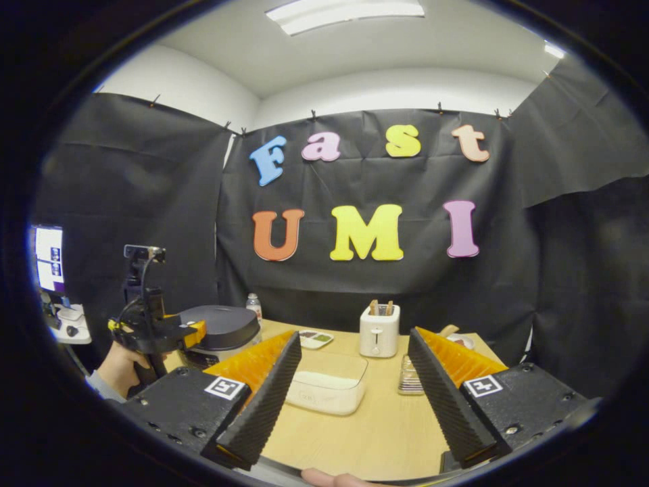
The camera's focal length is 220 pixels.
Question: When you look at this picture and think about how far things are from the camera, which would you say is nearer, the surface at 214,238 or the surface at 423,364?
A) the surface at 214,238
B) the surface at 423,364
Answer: B)

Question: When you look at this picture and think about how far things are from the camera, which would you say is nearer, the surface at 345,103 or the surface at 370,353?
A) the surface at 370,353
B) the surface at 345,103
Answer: A)

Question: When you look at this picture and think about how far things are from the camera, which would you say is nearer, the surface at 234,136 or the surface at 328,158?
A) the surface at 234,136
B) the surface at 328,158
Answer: B)

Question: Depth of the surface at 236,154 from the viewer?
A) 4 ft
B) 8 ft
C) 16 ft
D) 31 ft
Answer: A)

